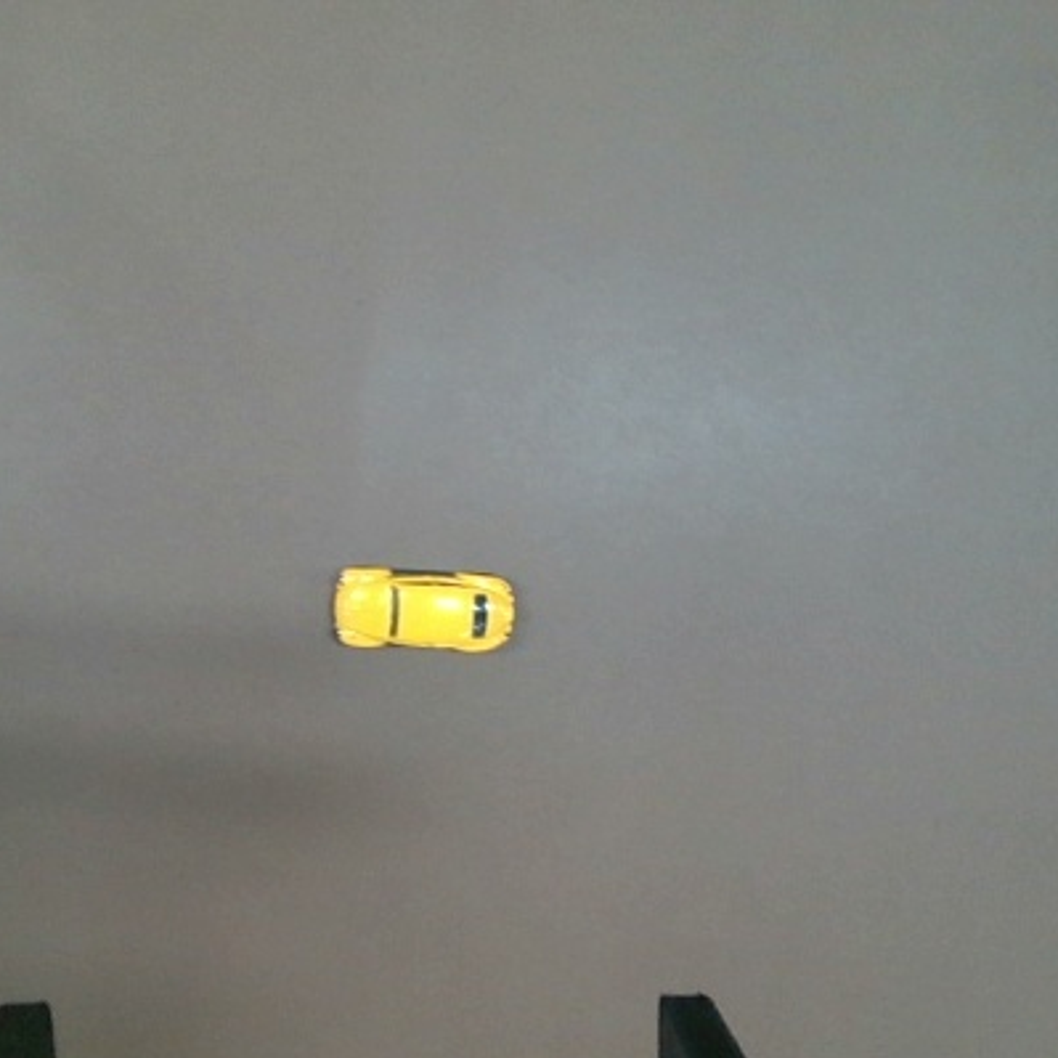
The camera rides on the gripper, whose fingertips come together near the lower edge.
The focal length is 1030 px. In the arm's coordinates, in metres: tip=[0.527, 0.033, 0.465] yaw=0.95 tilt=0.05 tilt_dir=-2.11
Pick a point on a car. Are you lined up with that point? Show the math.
Car: at (422, 611)
Going straight down, the gripper lands at: (444, 646)
Offset right in the picture: about -0.011 m
Offset up in the picture: about 0.025 m
Picture right, in the arm's axes = (cos(yaw), sin(yaw)) = (cos(0.95), sin(0.95)) = (0.582, 0.813)
Picture up, in the arm's axes = (-sin(yaw), cos(yaw)) = (-0.813, 0.582)
Move = offset right * picture right + offset up * picture up = -0.011 * (0.582, 0.813) + 0.025 * (-0.813, 0.582) = (-0.027, 0.006) m
Target = tip + move = (0.527, 0.033) + (-0.027, 0.006) = (0.500, 0.039) m
Distance to move = sqrt((-0.027)^2 + 0.006^2) = 0.028 m
Lined up (within 0.02 m)? 0.028 >= 0.02, so no
